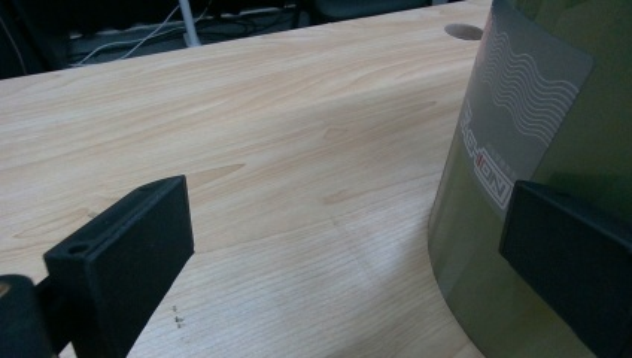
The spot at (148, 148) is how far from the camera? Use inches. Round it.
9 in

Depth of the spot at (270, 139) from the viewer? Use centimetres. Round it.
24 cm

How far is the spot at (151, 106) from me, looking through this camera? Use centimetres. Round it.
27 cm

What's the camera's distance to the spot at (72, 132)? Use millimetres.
245 mm

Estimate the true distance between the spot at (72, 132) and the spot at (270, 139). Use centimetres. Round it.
15 cm

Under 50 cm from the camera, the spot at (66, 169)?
yes

